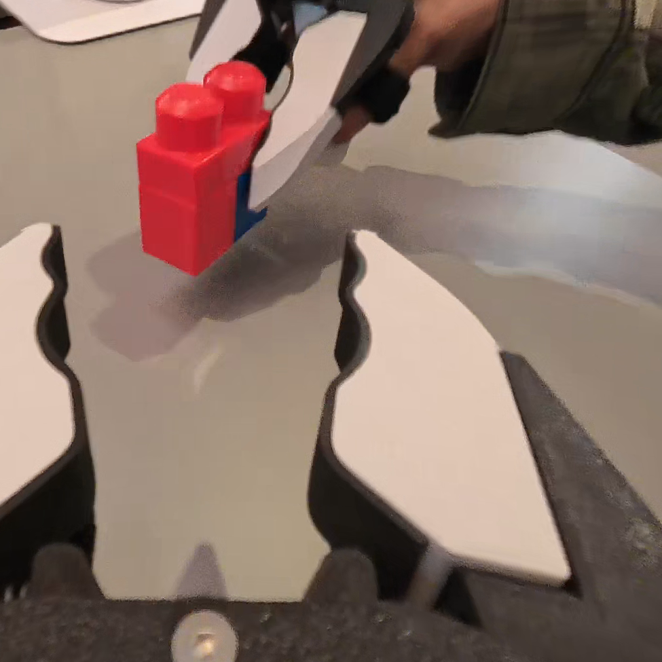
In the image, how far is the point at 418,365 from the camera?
0.305 ft

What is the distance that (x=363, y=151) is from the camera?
1.322 ft

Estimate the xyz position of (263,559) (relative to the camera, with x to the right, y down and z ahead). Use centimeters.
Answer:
(-2.9, 8.6, 22.0)

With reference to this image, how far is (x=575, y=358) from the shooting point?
333 mm

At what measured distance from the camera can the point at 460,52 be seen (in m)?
0.290

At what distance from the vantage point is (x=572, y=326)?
0.347 m

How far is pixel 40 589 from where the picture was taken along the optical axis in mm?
54

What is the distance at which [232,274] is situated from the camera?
0.984 feet

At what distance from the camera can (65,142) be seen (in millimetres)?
326

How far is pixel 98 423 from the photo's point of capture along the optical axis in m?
0.229

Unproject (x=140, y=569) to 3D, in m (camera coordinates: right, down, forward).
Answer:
(-0.073, 0.087, 0.203)
